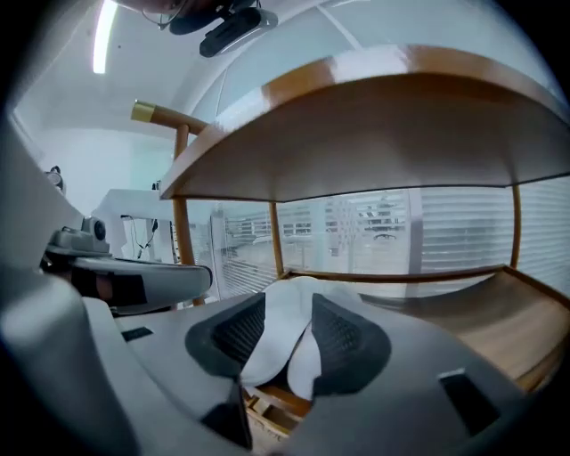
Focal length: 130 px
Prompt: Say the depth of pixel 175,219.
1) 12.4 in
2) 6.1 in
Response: 2) 6.1 in

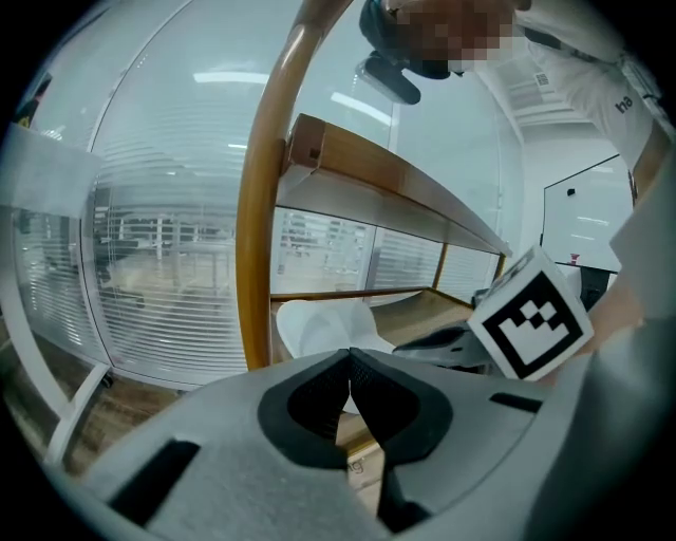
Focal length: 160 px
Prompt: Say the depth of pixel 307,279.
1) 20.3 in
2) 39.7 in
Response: 1) 20.3 in

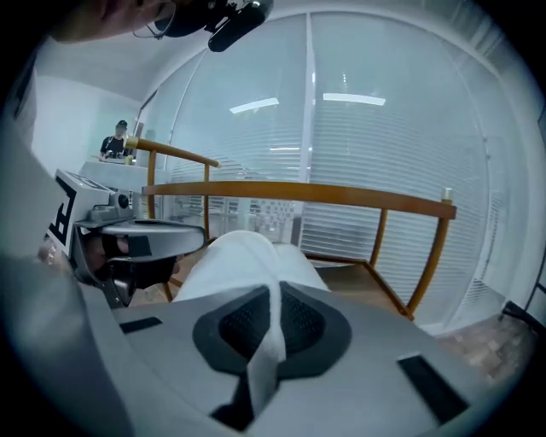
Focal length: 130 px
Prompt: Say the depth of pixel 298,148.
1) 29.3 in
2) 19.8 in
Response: 2) 19.8 in

